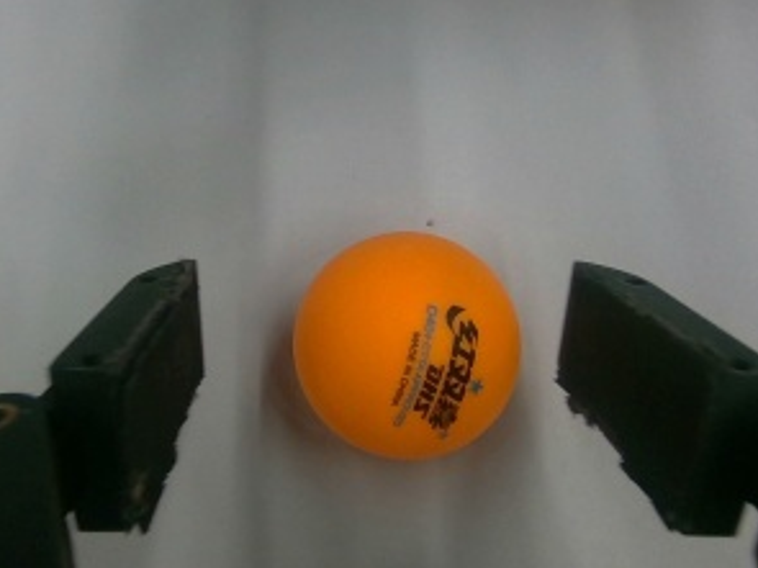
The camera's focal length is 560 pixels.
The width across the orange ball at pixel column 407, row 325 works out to 3.7 centimetres.
